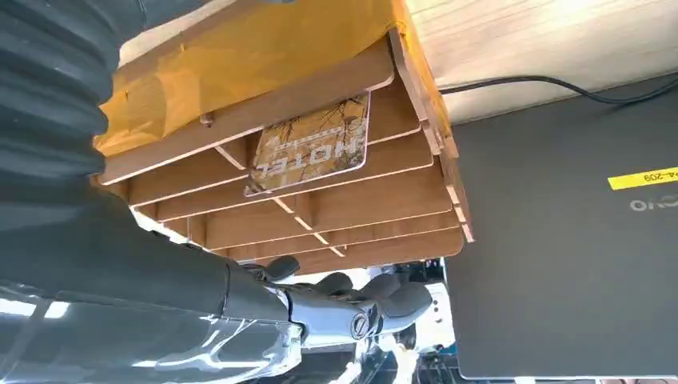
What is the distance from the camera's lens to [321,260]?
0.300 metres

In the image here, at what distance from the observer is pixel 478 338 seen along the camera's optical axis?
0.841ft

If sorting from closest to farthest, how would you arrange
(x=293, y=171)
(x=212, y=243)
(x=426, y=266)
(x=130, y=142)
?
(x=293, y=171) < (x=130, y=142) < (x=212, y=243) < (x=426, y=266)

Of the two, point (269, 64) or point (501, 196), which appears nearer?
point (269, 64)

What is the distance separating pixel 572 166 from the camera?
29.4 cm

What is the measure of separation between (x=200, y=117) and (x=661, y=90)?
37.3 centimetres

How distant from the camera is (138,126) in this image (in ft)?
0.660

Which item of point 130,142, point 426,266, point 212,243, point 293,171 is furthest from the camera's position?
point 426,266

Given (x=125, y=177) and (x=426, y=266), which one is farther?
(x=426, y=266)

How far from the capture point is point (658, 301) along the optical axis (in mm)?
224

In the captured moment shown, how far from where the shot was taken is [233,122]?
0.168 meters

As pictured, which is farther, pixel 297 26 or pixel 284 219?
pixel 284 219

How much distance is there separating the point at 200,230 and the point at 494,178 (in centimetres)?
26.4

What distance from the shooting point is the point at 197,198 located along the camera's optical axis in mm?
248

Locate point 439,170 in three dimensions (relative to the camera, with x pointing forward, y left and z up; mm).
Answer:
(226, -65, 15)

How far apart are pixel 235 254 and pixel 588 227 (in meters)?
0.288

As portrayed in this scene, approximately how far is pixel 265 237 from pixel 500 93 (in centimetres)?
24.7

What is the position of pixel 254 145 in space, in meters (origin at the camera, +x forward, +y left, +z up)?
(0.195, 0.048, 0.028)

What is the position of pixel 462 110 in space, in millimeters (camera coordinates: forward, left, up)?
(341, -121, 83)

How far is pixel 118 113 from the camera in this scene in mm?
209

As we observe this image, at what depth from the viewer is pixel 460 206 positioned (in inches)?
8.33

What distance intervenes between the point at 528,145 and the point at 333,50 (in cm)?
24.9

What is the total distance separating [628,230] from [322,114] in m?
0.251
